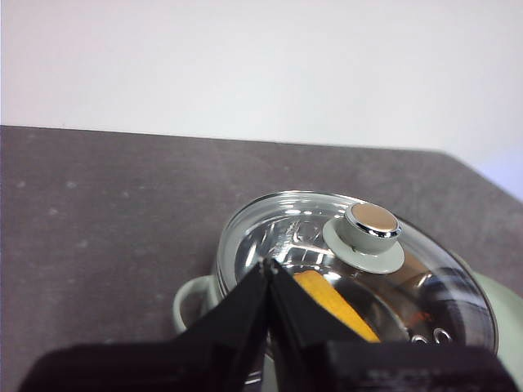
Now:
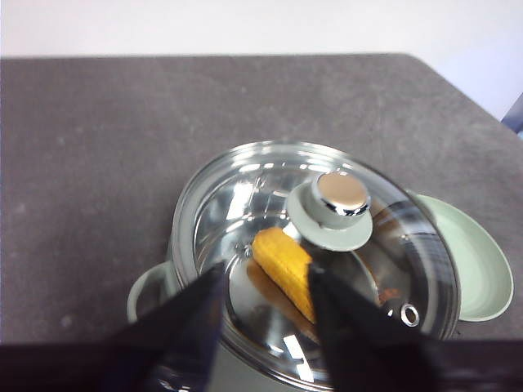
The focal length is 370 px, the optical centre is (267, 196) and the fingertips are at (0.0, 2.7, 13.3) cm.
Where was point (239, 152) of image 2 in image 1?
[279, 196]
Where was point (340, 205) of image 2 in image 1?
[372, 228]
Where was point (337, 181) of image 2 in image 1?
[370, 209]
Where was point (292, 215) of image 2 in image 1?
[328, 241]
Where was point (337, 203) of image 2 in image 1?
[369, 226]
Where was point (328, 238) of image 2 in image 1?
[362, 260]
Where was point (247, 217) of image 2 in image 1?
[286, 264]
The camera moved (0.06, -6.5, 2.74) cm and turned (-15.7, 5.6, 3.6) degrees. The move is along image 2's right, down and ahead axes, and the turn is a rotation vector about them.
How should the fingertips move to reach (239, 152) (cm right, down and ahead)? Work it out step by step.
Match in image 1: (279, 196)
Lens distortion: small
With the camera's turn undone = (279, 196) rotated by (15.7, -5.6, -3.6) degrees = (239, 92)
Shift in y = 92 - 152 = -60 px
Pixels from centre = 92 - 196 = -104 px
Depth = (focal length × move down - pixels from centre × move ahead) / shift = (370 × (-6.5) - (-104) × 2.74) / (-60) = (-2405 - (-284.96)) / (-60) = -2120.04 / (-60) = 35.3 cm
Right of the camera = (x - centre x) × depth / focal length = (239 - 267) × 35.3 / 370 = -2.7 cm
Down from the camera = (y - centre y) × depth / focal length = (152 - 196) × 35.3 / 370 = -4.2 cm
From the fingertips = (right, down, depth) - fingertips = (-2.7, -4.2, 35.3) - (0.0, 2.7, 13.3) = (-2.7, -6.9, 22.0) cm
Would the fingertips close on that exact spot? no
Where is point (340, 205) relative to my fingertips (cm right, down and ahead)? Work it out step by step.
Match in image 1: (372, 228)
Lens distortion: small
With the camera's turn undone = (372, 228) rotated by (15.7, -5.6, -3.6) degrees = (334, 121)
Shift in y = 121 - 205 = -84 px
Pixels from centre = 121 - 196 = -75 px
Depth = (focal length × move down - pixels from centre × move ahead) / shift = (370 × (-6.5) - (-75) × 2.74) / (-84) = (-2405 - (-205.5)) / (-84) = -2199.5 / (-84) = 26.2 cm
Right of the camera = (x - centre x) × depth / focal length = (340 - 267) × 26.2 / 370 = 5.2 cm
Down from the camera = (y - centre y) × depth / focal length = (205 - 196) × 26.2 / 370 = 0.6 cm
From the fingertips = (right, down, depth) - fingertips = (5.2, 0.6, 26.2) - (0.0, 2.7, 13.3) = (5.2, -2.1, 12.9) cm
Would the fingertips close on that exact spot? no
